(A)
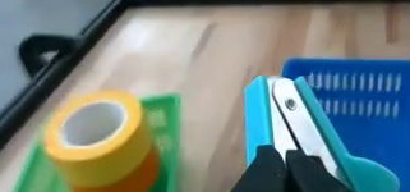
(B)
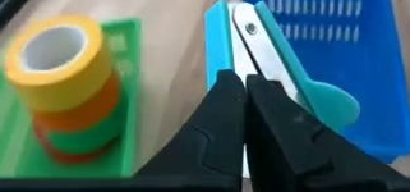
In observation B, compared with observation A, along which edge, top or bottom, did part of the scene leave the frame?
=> top
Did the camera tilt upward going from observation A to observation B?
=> no
